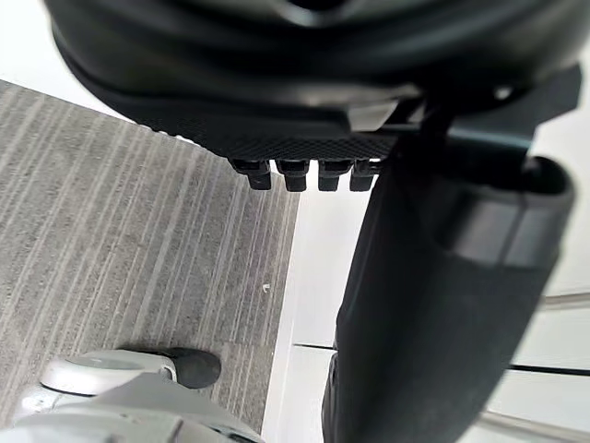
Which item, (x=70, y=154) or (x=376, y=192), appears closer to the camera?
(x=376, y=192)

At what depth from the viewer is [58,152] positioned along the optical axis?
22.00 inches

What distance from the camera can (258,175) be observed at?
120 millimetres

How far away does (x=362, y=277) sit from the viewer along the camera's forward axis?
6.3cm

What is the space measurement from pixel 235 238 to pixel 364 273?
2.034ft

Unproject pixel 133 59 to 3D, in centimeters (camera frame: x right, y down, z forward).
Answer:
(-2.9, -2.9, 4.6)

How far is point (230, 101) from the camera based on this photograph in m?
0.05

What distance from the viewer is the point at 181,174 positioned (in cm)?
64.4

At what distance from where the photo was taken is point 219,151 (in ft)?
0.26

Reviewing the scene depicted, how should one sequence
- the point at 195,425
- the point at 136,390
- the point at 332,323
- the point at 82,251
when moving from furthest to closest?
the point at 82,251
the point at 332,323
the point at 136,390
the point at 195,425

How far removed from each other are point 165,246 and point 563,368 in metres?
0.62

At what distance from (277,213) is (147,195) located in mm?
294

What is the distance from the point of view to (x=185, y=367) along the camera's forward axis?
511mm

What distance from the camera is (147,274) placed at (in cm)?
56.3

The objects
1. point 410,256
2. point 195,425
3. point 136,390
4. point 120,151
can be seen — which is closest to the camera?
point 410,256

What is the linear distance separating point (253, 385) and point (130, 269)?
346mm

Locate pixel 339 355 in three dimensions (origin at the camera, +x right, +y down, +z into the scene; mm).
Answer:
(8, 30, 70)

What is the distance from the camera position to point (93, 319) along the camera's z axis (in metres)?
0.51

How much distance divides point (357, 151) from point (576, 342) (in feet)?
0.57

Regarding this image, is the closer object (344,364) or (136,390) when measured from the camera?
(344,364)

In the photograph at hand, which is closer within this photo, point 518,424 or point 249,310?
point 518,424

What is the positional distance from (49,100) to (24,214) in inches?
10.04

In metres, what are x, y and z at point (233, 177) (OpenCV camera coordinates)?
(-0.184, -0.144, 0.693)
